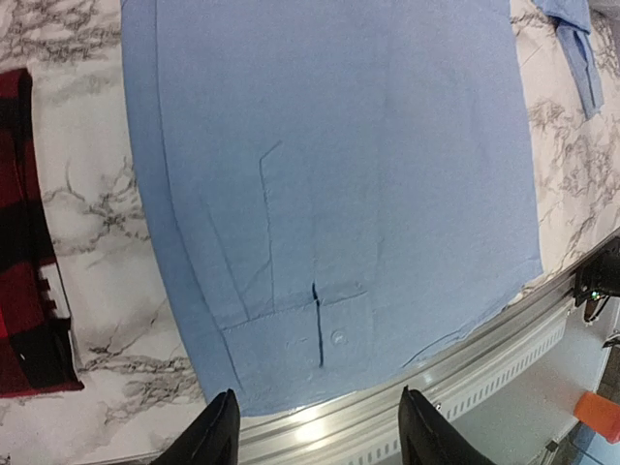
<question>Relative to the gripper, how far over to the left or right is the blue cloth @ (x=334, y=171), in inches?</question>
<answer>0.4 inches right</answer>
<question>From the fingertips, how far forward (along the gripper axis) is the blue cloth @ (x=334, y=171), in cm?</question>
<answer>Around 15.0 centimetres</answer>
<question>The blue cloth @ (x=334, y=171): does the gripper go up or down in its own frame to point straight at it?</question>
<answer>Up</answer>
